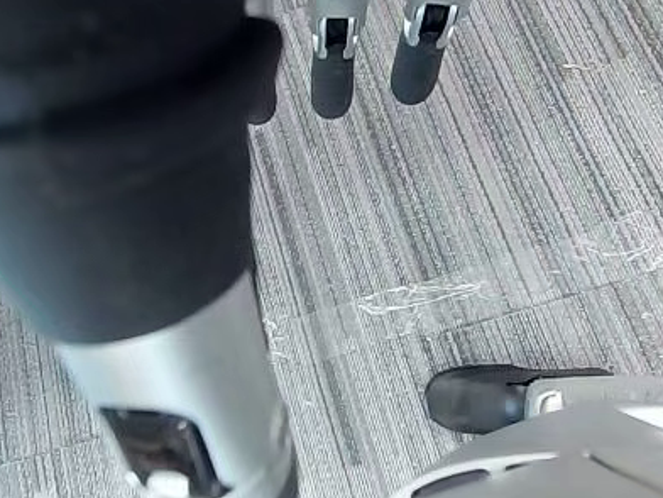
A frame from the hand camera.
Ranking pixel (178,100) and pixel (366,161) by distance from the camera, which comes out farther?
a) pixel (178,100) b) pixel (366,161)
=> b
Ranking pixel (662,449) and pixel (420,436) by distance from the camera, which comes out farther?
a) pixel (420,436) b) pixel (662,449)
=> a
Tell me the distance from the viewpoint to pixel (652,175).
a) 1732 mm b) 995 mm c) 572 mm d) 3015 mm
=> c
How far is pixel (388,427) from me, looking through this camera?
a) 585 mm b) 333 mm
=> a
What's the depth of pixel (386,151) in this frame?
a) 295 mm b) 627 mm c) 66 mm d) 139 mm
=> b
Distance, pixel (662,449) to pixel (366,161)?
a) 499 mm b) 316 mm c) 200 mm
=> a
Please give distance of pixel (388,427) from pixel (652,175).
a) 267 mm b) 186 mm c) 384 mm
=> c
